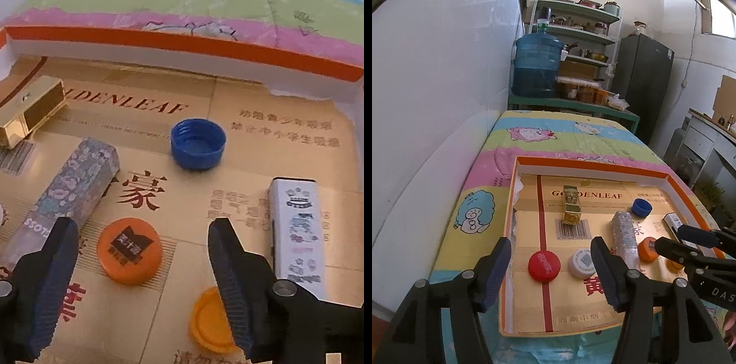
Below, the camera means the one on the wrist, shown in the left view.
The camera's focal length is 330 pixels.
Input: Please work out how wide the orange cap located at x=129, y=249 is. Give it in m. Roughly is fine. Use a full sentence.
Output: For the orange cap located at x=129, y=249, the width is 0.03 metres.
